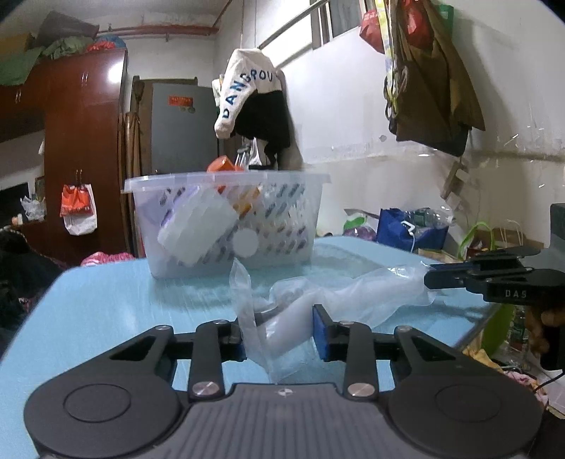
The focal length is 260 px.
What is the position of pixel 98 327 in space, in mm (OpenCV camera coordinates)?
(-171, 71, 193)

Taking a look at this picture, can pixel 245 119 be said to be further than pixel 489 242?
Yes

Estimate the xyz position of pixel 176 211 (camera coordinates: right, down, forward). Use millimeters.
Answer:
(-128, -47, 294)

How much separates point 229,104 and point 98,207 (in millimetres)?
1590

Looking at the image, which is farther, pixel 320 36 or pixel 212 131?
pixel 212 131

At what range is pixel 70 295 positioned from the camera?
0.801 ft

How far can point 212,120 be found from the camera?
8.508 ft

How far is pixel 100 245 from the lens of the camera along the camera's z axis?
6.525 ft

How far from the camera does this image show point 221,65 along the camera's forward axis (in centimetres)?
232.9

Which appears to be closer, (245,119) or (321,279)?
(321,279)

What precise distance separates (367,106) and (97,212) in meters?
2.257

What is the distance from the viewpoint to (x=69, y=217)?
1747 mm

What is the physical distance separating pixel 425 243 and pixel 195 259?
0.698m

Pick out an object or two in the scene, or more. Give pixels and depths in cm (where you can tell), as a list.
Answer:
- full white basket (226, 226): 33.0 cm
- table (105, 303): 23.9 cm
- bagged tube (338, 300)

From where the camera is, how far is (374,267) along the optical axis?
36.7 centimetres

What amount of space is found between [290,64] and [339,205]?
0.997m

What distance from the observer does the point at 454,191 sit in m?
0.710

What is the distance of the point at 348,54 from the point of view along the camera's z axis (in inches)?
38.68
